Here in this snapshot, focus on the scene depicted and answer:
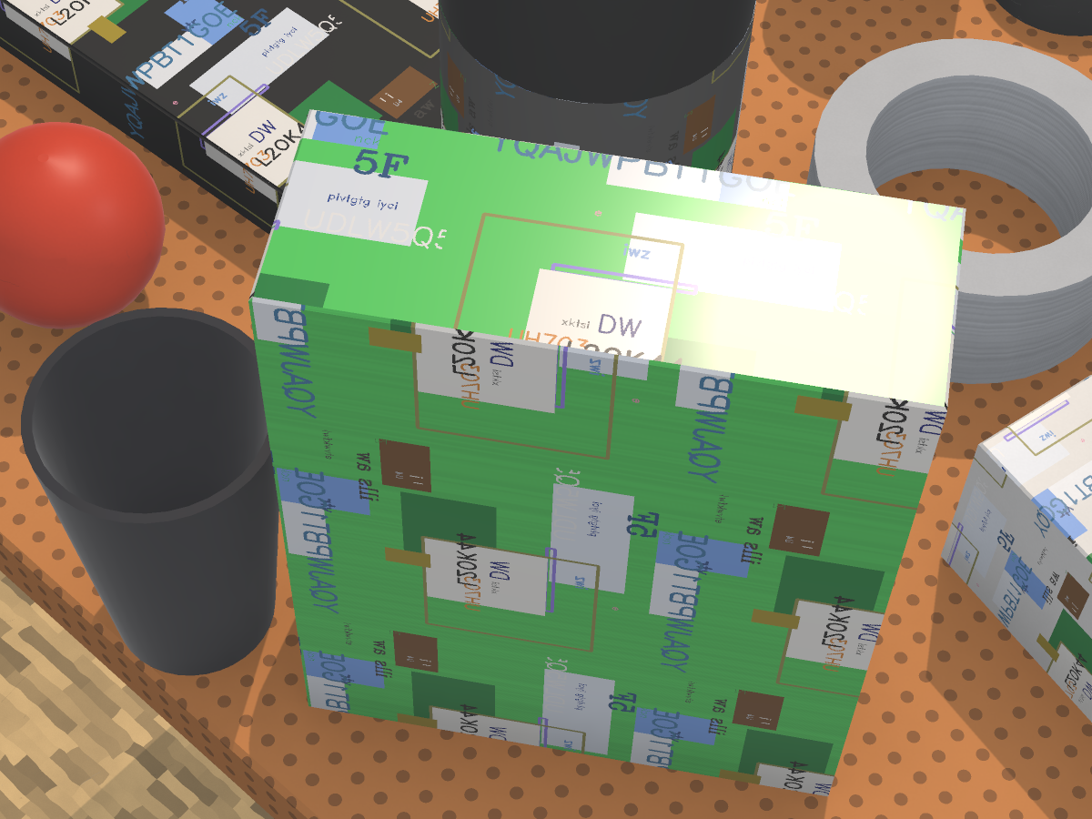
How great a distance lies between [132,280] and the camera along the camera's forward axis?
27.63 inches

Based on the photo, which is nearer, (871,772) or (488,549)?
(488,549)

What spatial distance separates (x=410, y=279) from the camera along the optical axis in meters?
0.49

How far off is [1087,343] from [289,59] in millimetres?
288

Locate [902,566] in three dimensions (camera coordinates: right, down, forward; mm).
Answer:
(111, 49, 687)

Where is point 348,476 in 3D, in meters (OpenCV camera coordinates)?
(-0.048, 0.016, 0.542)

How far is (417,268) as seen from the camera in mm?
494

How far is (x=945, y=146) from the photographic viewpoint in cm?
76.9

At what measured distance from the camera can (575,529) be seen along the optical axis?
0.54 meters

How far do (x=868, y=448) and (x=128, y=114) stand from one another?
0.37m

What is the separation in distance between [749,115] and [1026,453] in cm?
20.7

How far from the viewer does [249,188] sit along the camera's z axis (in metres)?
0.74

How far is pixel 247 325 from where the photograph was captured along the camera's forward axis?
73.3cm

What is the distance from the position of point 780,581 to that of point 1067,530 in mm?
114

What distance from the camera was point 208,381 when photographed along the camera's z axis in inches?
24.51

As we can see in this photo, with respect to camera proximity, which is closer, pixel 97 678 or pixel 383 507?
pixel 383 507

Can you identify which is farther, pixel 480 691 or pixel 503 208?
pixel 480 691
